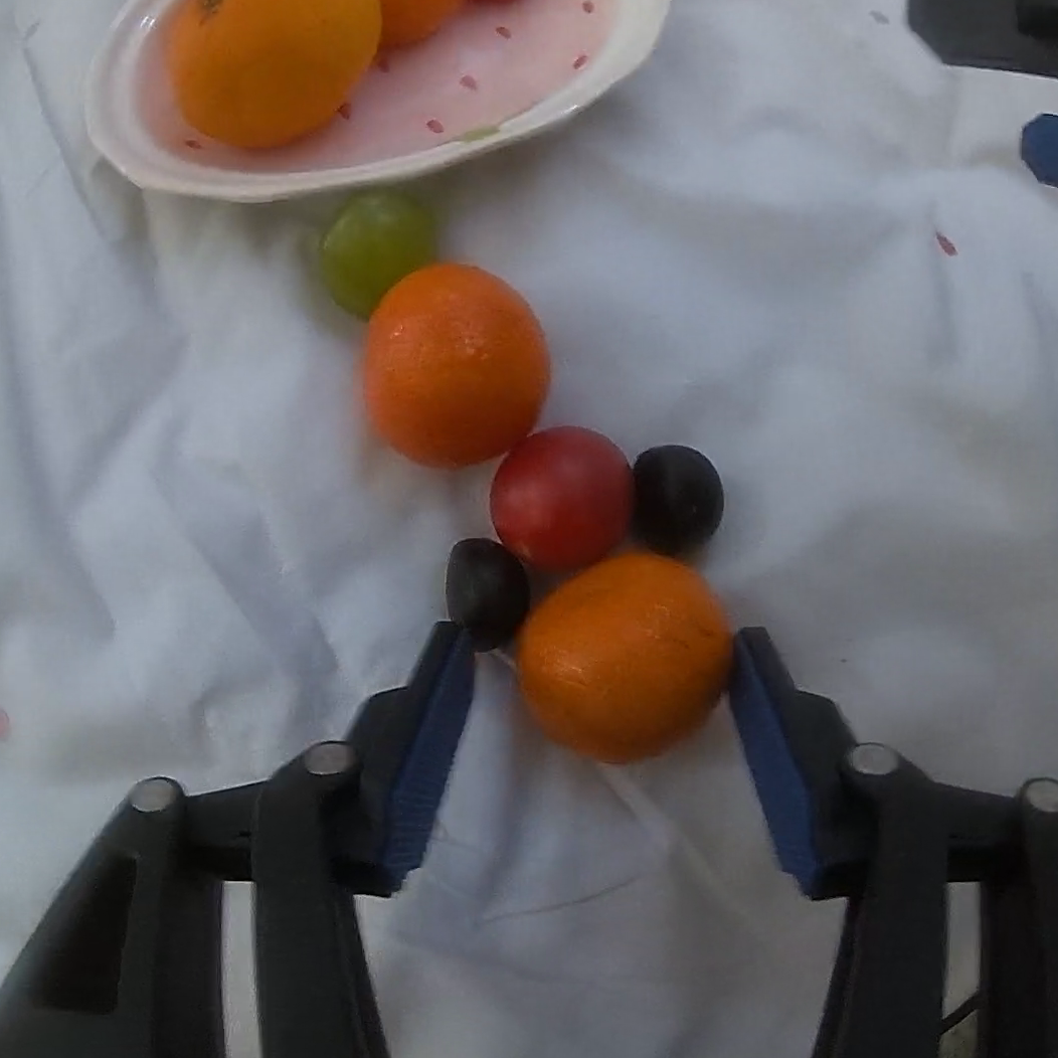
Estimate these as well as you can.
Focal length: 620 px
The way the green fruit near column 379, row 239 must go, vertically in the frame, to land at the pink oval plate near column 513, row 71 is up.
To get to the spot where the pink oval plate near column 513, row 71 is, the red fruit near column 563, row 489 should go, by the camera's axes, 2.1 centimetres left, 13.6 centimetres up and 4.4 centimetres forward.
If the red fruit near column 563, row 489 were picked up and set down at the green fruit near column 379, row 239, it would have traveled across the image to the left.
